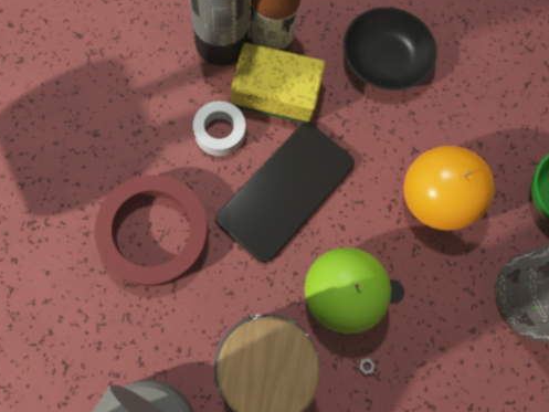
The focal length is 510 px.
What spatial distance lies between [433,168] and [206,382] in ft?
0.956

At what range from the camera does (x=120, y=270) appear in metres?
0.472

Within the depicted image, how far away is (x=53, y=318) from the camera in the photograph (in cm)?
47.9

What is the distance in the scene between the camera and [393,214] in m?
0.532

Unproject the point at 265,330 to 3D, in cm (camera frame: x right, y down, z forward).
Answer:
(-0.7, 9.0, 36.6)

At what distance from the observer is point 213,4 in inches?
18.03

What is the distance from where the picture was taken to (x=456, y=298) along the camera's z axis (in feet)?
1.690

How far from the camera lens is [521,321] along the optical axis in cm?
48.4

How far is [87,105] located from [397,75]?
342 millimetres

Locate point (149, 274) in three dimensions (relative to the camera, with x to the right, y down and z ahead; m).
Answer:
(-0.118, 0.065, 0.474)

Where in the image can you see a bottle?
(275, 2)

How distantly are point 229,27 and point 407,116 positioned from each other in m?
0.216

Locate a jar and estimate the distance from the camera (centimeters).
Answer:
(266,369), 36.0 centimeters

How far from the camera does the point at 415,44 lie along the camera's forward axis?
1.892 feet

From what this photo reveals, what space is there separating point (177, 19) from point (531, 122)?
0.413 m

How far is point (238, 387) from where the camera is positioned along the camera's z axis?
355 mm
